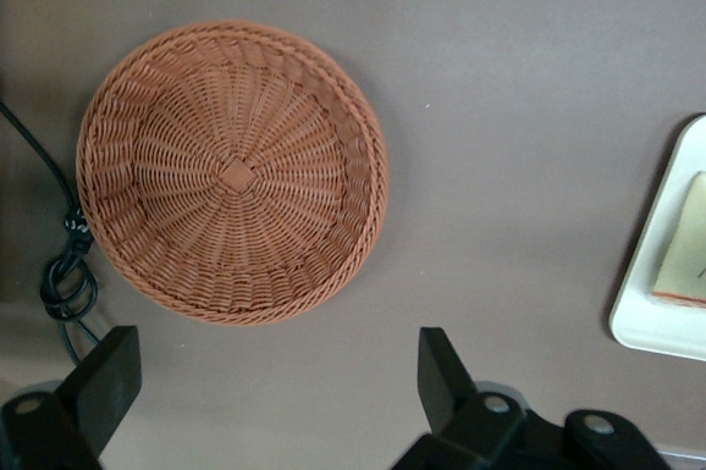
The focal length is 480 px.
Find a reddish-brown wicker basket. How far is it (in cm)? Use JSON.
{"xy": [233, 170], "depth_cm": 47.4}
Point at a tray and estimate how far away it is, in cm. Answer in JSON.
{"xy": [654, 318], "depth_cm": 51.8}
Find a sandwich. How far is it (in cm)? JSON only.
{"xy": [684, 256], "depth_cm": 49.3}
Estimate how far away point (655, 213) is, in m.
0.48
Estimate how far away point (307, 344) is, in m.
0.55
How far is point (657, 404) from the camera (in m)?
0.55
